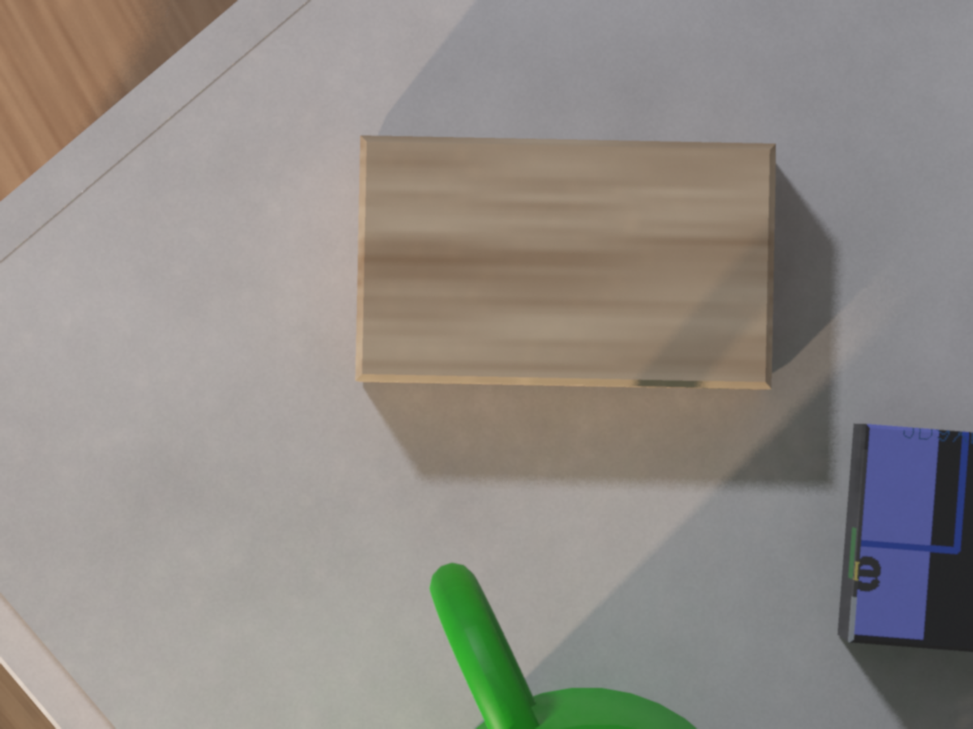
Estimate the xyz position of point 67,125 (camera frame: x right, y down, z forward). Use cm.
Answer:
(-14.2, -8.1, 136.5)

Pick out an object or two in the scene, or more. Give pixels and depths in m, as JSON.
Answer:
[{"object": "block", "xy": [565, 262], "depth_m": 0.882}]

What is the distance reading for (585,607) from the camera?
2.986 feet

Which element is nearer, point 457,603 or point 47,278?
point 457,603

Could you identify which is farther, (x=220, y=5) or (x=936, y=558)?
(x=220, y=5)

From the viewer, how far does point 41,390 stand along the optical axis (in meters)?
0.91

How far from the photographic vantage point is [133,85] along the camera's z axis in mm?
1366

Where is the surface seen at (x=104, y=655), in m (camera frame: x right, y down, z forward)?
(-0.086, 0.066, 0.910)

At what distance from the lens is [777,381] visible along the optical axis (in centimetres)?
91.1

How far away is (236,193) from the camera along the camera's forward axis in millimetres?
911

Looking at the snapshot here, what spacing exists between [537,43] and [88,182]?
0.348 feet

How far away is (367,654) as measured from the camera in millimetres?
910

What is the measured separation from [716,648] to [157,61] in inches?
20.15

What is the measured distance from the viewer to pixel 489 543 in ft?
2.99

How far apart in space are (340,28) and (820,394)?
136 millimetres

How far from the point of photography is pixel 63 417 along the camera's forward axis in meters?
0.91

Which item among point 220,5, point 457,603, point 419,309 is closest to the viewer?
point 457,603

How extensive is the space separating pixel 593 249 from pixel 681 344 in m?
0.03
